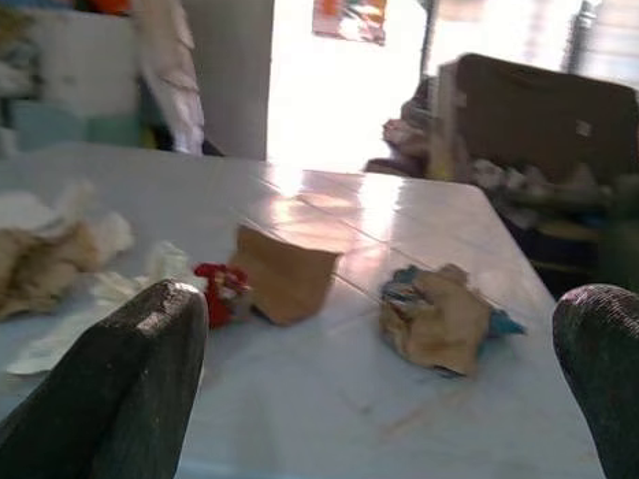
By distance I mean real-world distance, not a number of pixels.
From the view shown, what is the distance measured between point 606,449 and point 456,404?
0.849 ft

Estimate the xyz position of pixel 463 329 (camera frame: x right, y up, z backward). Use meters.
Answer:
(0.098, -0.061, -0.375)

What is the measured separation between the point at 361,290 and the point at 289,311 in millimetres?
89

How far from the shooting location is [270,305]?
1.378ft

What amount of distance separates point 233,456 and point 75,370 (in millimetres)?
224

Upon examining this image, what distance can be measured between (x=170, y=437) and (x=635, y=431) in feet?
0.221

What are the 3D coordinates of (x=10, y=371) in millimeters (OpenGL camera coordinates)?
(-176, -76, -318)

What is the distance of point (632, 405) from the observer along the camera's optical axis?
0.077 m

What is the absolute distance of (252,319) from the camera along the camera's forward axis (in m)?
0.412

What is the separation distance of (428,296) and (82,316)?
24.2cm

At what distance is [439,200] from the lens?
847 mm

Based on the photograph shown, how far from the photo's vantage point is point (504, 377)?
0.361 m

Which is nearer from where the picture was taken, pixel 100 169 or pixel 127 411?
pixel 127 411

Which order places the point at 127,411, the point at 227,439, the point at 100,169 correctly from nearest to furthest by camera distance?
the point at 127,411
the point at 227,439
the point at 100,169

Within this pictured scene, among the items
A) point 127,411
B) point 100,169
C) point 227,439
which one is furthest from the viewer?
point 100,169

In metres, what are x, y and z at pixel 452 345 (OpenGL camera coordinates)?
(0.089, -0.071, -0.369)

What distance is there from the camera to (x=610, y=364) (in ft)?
0.271

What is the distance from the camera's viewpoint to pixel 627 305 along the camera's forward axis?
0.283 ft

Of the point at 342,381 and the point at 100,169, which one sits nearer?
the point at 342,381

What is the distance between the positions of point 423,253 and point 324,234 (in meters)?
0.114

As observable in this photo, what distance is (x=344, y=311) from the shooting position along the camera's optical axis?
0.439m

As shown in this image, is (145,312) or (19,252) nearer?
(145,312)

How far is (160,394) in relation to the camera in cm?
7.6
